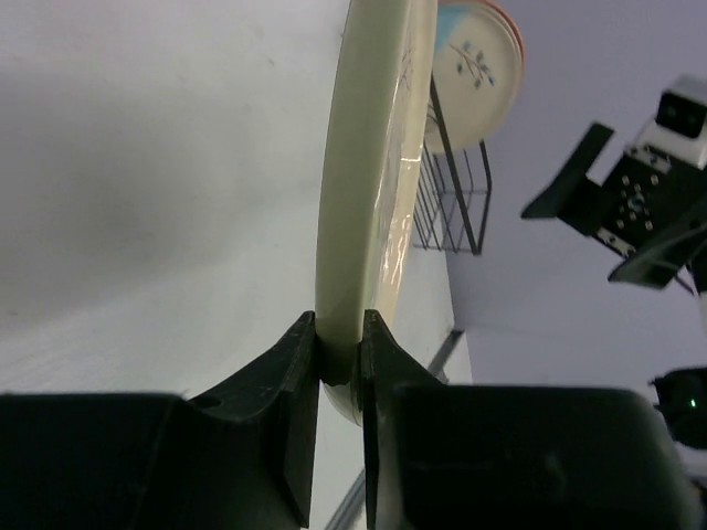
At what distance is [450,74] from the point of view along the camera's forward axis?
60.0 cm

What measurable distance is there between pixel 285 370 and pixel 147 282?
0.231 meters

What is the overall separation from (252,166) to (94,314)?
19.0cm

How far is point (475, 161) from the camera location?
0.934m

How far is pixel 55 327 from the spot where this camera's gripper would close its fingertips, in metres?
0.179

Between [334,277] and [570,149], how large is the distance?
89.5cm

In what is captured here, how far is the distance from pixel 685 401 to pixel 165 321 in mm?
673

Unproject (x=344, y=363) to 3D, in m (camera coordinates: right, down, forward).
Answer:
(-0.004, 0.026, 0.122)

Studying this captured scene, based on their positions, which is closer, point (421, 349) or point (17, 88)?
point (17, 88)

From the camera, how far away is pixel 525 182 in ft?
2.968

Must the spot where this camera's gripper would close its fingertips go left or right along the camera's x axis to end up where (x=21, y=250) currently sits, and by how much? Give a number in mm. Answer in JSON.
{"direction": "left", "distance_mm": 167}

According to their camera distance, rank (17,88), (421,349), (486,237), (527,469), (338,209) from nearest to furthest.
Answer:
1. (527,469)
2. (338,209)
3. (17,88)
4. (421,349)
5. (486,237)

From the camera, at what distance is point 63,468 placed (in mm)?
31

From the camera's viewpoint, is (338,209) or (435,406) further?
(338,209)

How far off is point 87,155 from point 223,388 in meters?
0.236

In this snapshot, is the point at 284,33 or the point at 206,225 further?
the point at 284,33

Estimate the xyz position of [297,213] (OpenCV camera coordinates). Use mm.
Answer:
(-61, -59, 446)

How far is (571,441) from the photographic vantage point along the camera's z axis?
0.032m

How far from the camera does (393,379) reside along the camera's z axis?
0.085 meters

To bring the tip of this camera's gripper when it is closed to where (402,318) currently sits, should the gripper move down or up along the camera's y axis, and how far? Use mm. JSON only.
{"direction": "down", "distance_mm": 60}

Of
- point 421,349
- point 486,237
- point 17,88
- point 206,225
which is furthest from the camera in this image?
point 486,237

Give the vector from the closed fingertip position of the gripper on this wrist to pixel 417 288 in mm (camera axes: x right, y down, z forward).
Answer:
(113, 15, 618)

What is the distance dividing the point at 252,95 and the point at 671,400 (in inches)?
26.51

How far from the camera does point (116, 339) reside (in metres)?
0.264

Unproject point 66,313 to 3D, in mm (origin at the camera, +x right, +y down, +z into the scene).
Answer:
(-162, 23, 238)

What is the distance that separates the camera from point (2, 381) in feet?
0.689

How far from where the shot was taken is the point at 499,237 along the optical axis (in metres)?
0.950
